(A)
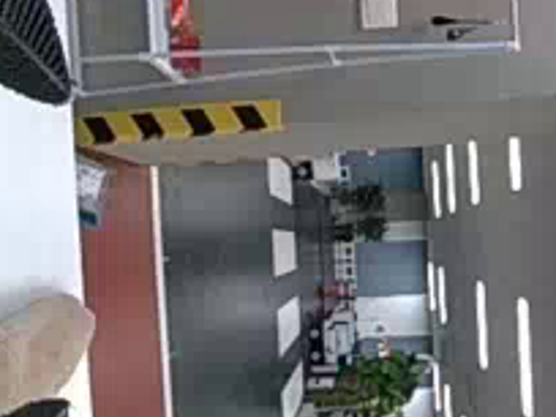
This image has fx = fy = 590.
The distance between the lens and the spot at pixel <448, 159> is 9.85m.
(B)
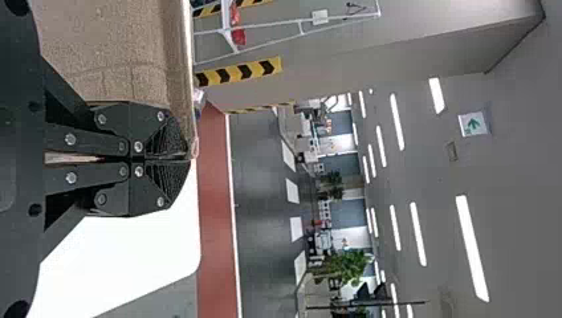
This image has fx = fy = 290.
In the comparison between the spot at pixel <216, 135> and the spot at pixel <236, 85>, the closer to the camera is the spot at pixel <236, 85>.
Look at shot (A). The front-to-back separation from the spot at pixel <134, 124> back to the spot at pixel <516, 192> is 4.12m.
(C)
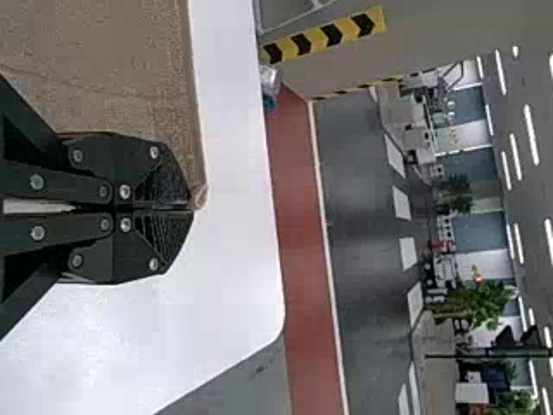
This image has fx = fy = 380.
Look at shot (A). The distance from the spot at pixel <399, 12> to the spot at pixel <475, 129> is 0.67m.
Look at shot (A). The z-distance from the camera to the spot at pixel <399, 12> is 2.06m.
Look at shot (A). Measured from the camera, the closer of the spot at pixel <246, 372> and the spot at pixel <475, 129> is the spot at pixel <475, 129>.
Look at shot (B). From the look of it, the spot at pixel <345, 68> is 2.45m from the camera.
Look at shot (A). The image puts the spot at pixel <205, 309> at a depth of 3.96m.
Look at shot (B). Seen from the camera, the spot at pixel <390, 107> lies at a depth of 7.13m.
